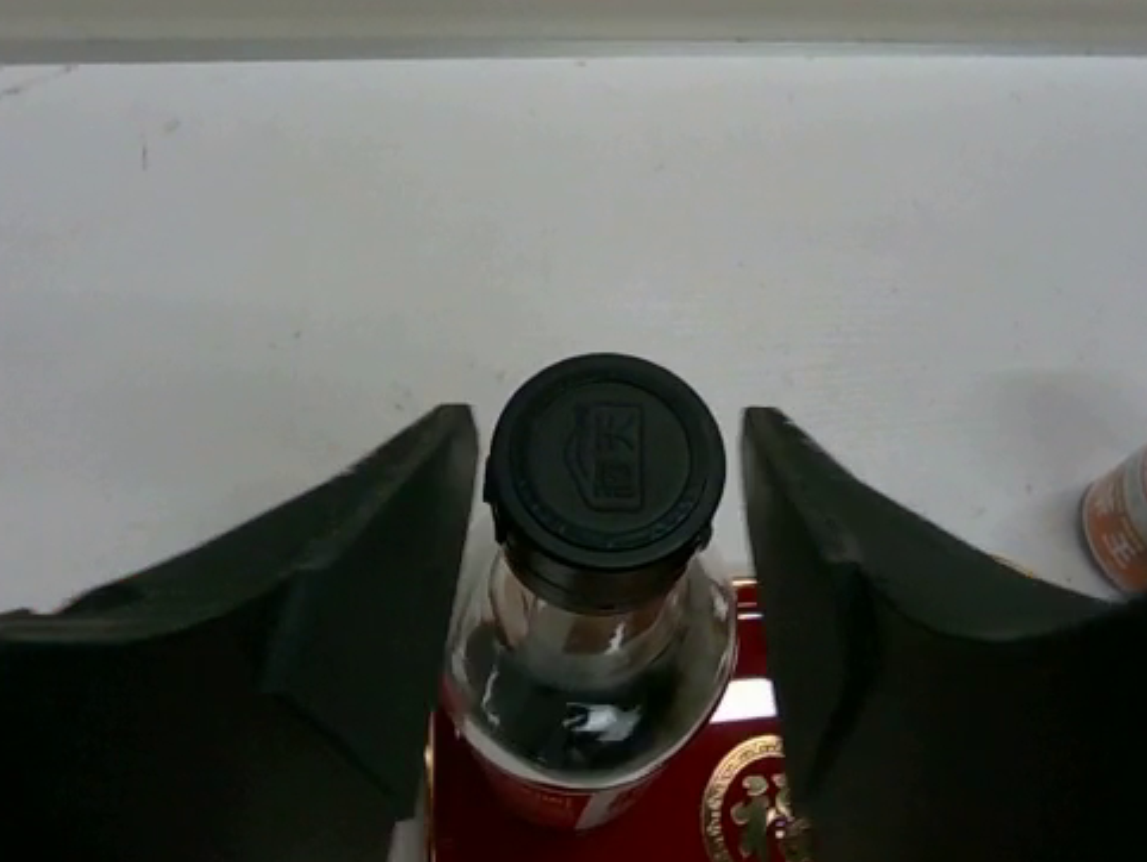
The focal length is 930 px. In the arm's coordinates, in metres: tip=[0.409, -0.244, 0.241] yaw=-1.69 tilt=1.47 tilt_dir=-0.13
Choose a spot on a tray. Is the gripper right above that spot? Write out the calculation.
Tray: pixel (686, 817)
Spot straight below the gripper: (605, 428)
Gap right in the picture ≈ 0.048 m
Gap up in the picture ≈ -0.033 m
Picture right, in the arm's axes = (cos(yaw), sin(yaw)) = (cos(-1.69), sin(-1.69)) = (-0.119, -0.993)
Picture up, in the arm's axes = (-sin(yaw), cos(yaw)) = (0.993, -0.119)
Move = gap right × picture right + gap up × picture up = 0.048 × (-0.119, -0.993) + (-0.033) × (0.993, -0.119) = (-0.038, -0.044) m
New position = tip + move = (0.409, -0.244) + (-0.038, -0.044) = (0.371, -0.288) m
Distance to move = √((-0.038)² + (-0.044)²) = 0.058 m
Lined up (within 0.02 m)? 0.058 ≥ 0.02, so no
